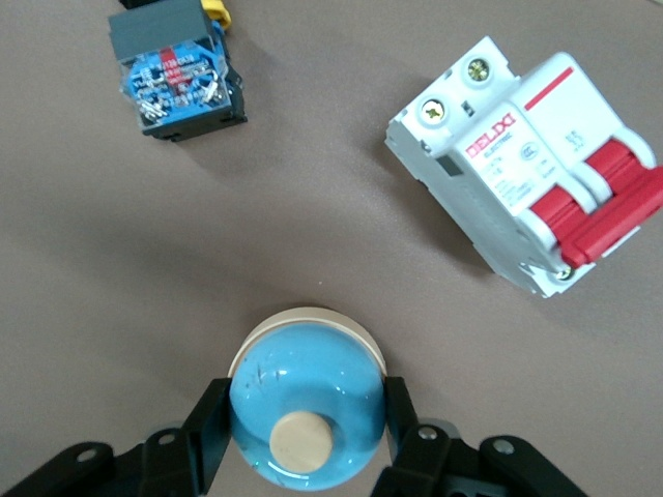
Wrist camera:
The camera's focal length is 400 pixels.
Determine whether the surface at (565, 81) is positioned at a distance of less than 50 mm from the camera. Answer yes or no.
no
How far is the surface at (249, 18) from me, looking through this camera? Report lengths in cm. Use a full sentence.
The distance from the camera to the surface at (249, 18) is 15.6 cm.
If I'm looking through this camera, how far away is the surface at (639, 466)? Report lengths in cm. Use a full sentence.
The surface at (639, 466) lies at roughly 17.6 cm from the camera.
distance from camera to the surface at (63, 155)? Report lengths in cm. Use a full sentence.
The z-distance from the camera to the surface at (63, 155) is 16.3 cm.
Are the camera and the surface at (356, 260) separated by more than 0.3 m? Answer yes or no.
no
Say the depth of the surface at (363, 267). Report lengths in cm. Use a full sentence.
Relative to the camera, the surface at (363, 267) sits at a depth of 16.6 cm.
